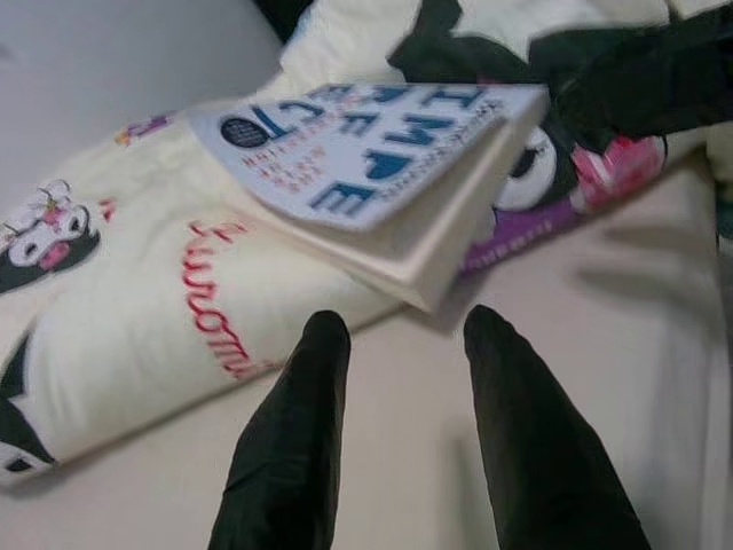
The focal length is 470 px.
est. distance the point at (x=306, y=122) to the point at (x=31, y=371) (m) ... 0.245
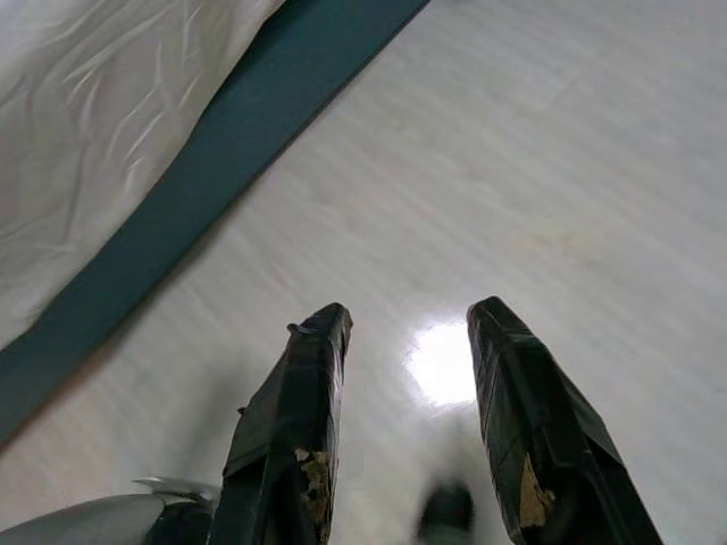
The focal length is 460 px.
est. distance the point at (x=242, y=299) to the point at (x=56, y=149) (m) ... 0.370
